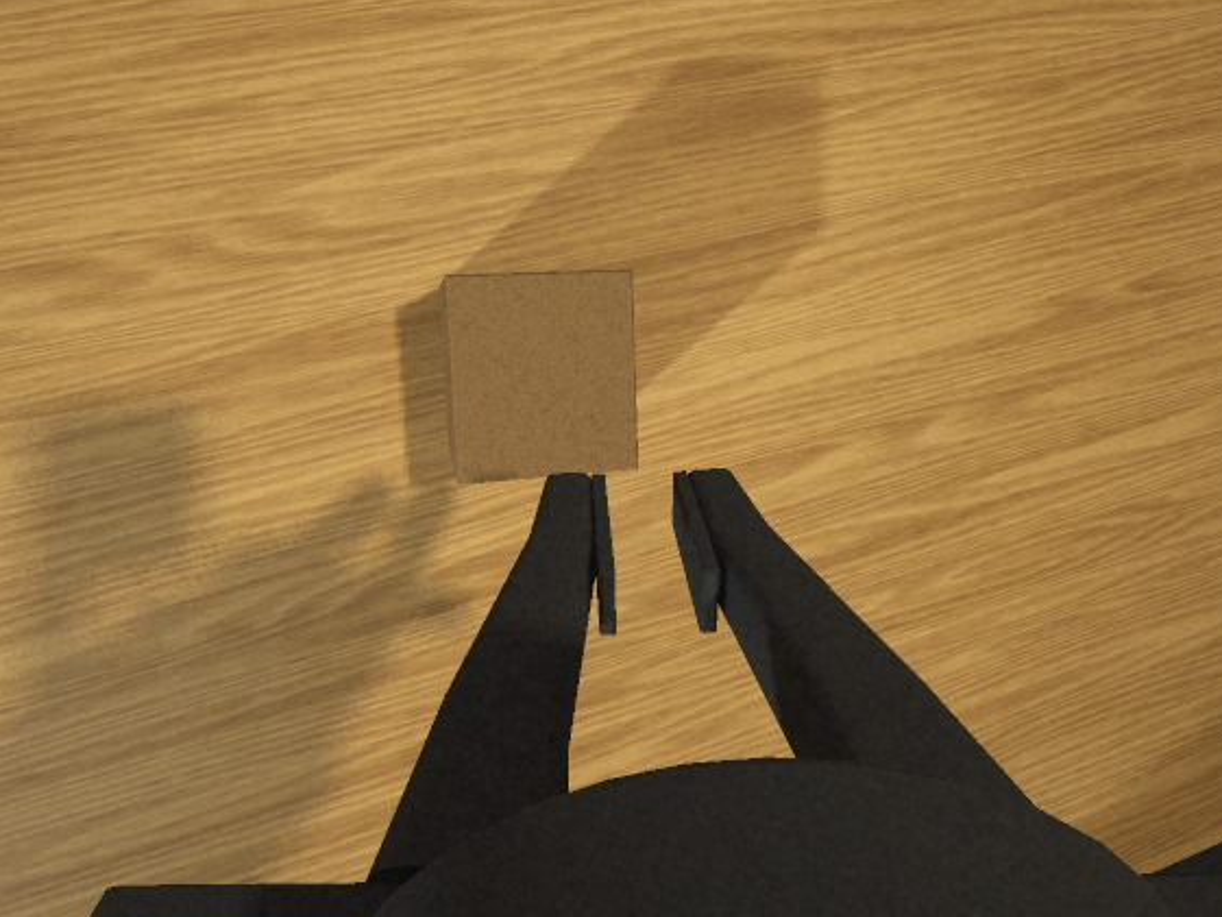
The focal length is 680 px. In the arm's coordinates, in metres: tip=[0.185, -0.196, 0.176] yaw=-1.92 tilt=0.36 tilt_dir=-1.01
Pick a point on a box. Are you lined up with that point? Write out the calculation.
Box: at (539, 373)
Spot straight below the gripper: (538, 419)
Gap right in the image ≈ 0.000 m
Gap up in the image ≈ 0.014 m
Image right, in the arm's axes = (cos(yaw), sin(yaw)) = (cos(-1.92), sin(-1.92)) = (-0.342, -0.940)
Image up, in the arm's axes = (-sin(yaw), cos(yaw)) = (0.940, -0.342)
Move = gap right × image right + gap up × image up = 0.000 × (-0.342, -0.940) + 0.014 × (0.940, -0.342) = (0.013, -0.005) m
Target = tip + move = (0.185, -0.196) + (0.013, -0.005) = (0.198, -0.201) m
Distance to move = √(0.013² + (-0.005)²) = 0.014 m
Lined up (within 0.02 m)? 0.014 < 0.02, so yes
